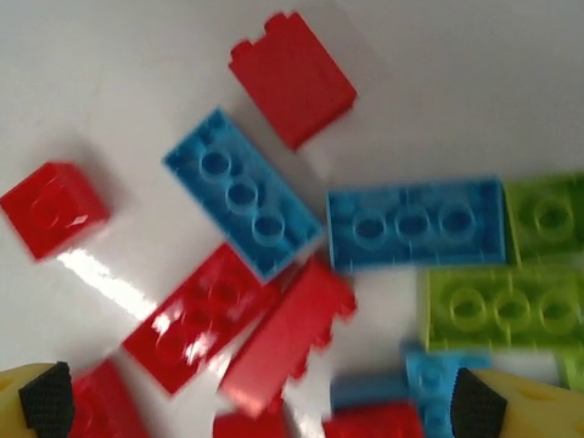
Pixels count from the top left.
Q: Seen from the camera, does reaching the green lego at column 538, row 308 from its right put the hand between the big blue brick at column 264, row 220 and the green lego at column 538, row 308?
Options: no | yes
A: no
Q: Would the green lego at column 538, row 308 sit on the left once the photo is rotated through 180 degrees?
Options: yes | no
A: yes
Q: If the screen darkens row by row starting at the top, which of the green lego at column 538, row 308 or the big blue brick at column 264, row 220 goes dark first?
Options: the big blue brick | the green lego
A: the big blue brick
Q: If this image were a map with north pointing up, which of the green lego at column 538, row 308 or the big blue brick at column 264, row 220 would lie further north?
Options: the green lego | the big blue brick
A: the big blue brick
